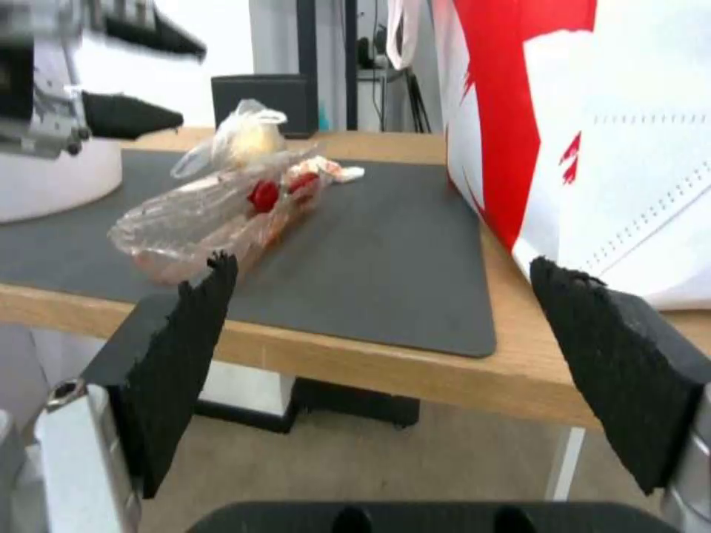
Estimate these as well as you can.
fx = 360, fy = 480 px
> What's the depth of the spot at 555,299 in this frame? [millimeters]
109 millimeters
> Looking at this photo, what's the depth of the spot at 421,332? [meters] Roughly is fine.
0.24 meters
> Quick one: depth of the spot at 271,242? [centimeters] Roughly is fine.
33 centimeters
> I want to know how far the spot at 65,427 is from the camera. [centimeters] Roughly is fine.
6 centimeters
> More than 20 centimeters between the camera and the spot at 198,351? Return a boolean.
false
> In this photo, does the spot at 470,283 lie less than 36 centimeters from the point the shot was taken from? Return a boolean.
true
